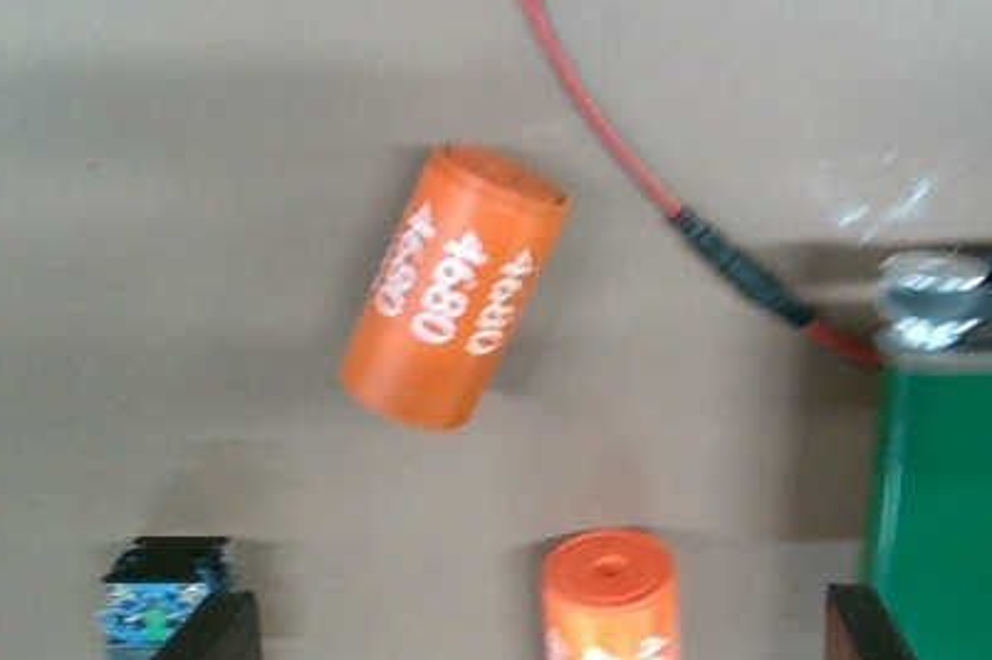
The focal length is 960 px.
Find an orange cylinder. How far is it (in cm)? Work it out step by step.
Location: (483, 218)
Opposite edges: (391, 417), (510, 159)
Apparent size = √((510 − 391)² + (417 − 159)²) = 284 px
True size ≈ 8.7 cm
Distance = focal length × true size / apparent size = 960 × 8.7 / 284 = 29.4 cm
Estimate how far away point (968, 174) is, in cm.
32.6
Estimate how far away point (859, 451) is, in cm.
35.3
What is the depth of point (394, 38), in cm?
29.8
